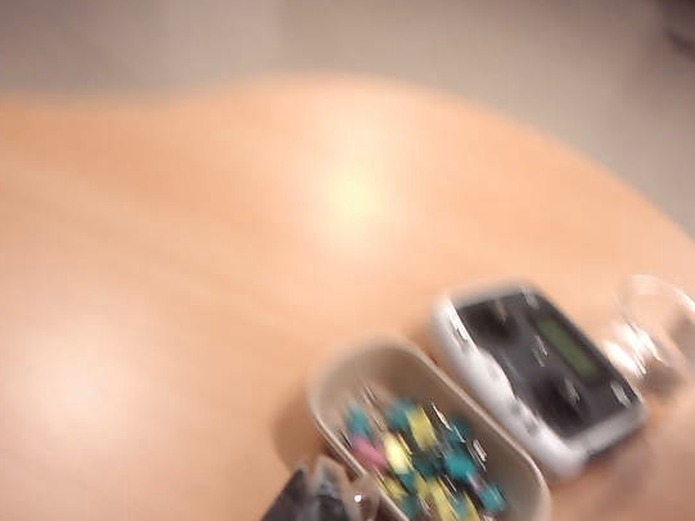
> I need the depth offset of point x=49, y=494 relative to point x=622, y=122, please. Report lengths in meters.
roughly -2.171 m
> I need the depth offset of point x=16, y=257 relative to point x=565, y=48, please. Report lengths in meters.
roughly -2.496 m
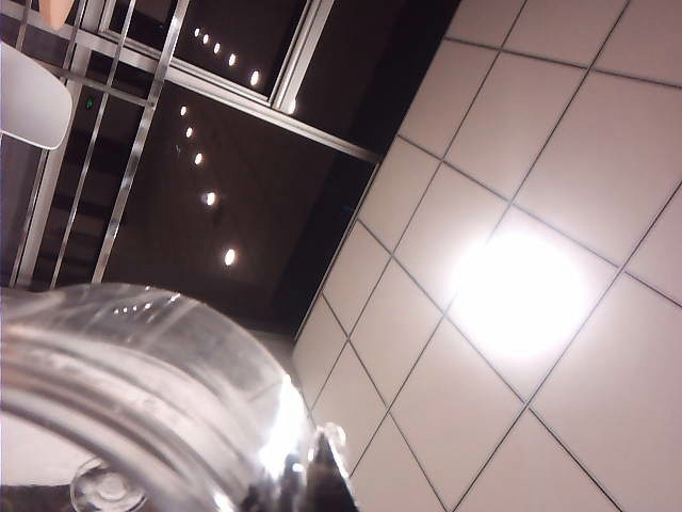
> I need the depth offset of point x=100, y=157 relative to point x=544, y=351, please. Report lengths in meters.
roughly 0.919 m
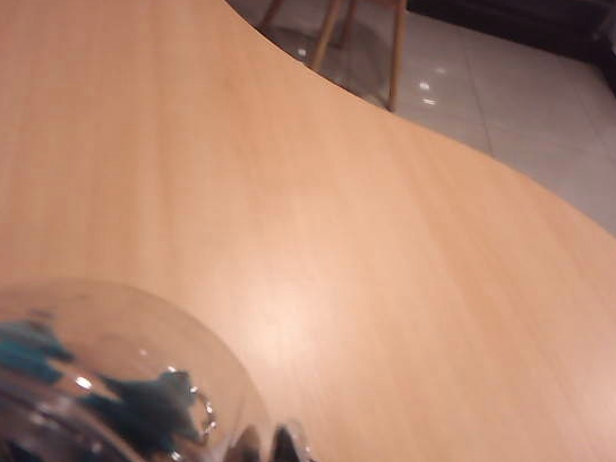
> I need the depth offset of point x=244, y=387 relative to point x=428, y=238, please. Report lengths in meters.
roughly -0.137 m
